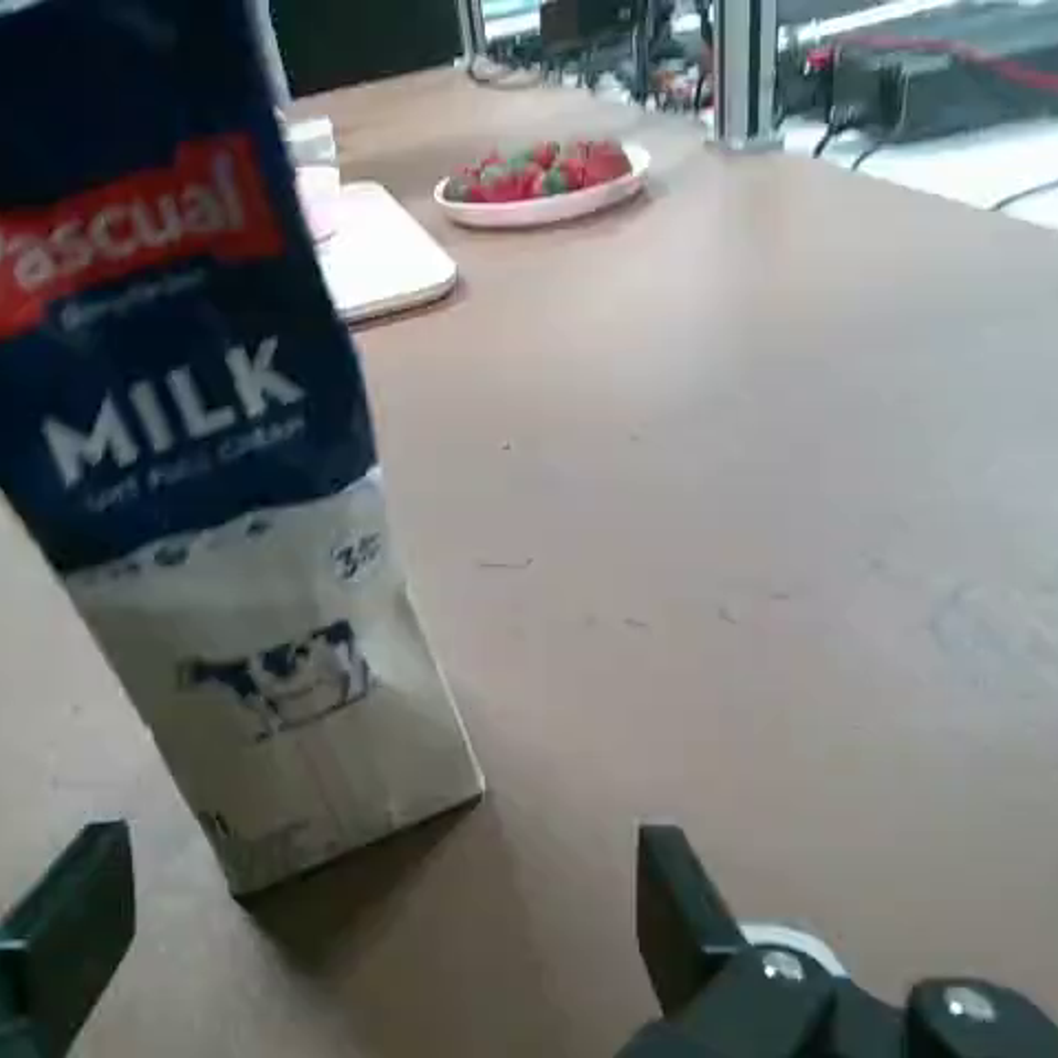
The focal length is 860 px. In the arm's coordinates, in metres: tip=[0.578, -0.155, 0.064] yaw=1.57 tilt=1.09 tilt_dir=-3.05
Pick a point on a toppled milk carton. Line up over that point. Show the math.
Toppled milk carton: pixel (62, 170)
Spot straight below the gripper: (453, 997)
Gap right in the image ≈ -0.029 m
Gap up in the image ≈ 0.044 m
Image right, in the arm's axes = (cos(yaw), sin(yaw)) = (cos(1.57), sin(1.57)) = (0.001, 1.000)
Image up, in the arm's axes = (-sin(yaw), cos(yaw)) = (-1.000, 0.001)
Move = gap right × image right + gap up × image up = -0.029 × (0.001, 1.000) + 0.044 × (-1.000, 0.001) = (-0.044, -0.029) m
Target = tip + move = (0.578, -0.155) + (-0.044, -0.029) = (0.534, -0.184) m
Length of the move = √((-0.044)² + (-0.029)²) = 0.053 m
Lined up before moving (within 0.02 m)? 0.053 ≥ 0.02, so no
